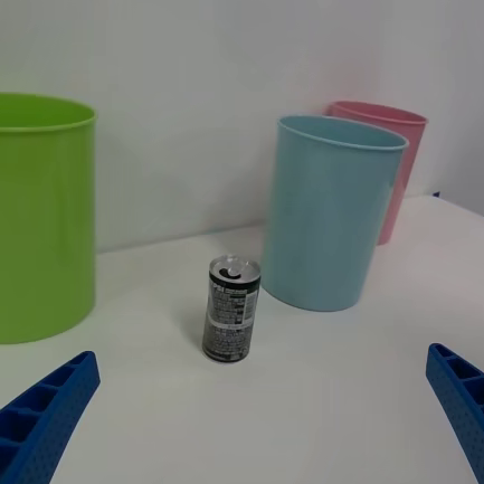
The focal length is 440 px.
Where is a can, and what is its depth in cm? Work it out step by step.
Pixel: (234, 287)
Edges: (226, 362), (236, 256)
Size in pixels = √((236 − 226)² + (362 − 256)²) = 106 px
Physical size ≈ 11.1 cm
Distance = focal length × physical size / size in pixels = 440 × 11.1 / 106 = 46.1 cm
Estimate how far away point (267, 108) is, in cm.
70.4
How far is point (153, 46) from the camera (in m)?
0.557
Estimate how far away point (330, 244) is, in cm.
53.2
